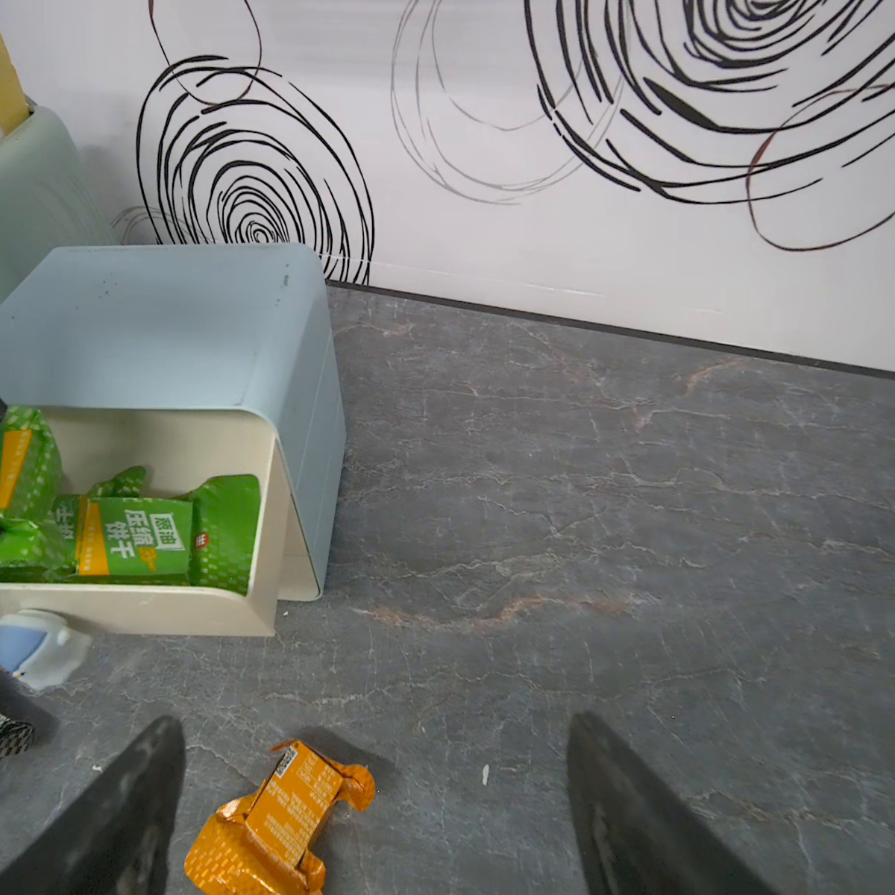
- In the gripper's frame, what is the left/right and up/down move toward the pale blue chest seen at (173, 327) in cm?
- Left by 10.1 cm, then up by 2.7 cm.
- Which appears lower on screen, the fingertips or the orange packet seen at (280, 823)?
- The orange packet seen at (280, 823).
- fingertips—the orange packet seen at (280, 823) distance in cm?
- About 19.1 cm.
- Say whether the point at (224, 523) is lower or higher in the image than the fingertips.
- Higher.
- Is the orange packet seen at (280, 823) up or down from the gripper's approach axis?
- Down.
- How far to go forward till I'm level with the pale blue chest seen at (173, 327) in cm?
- About 17.9 cm.
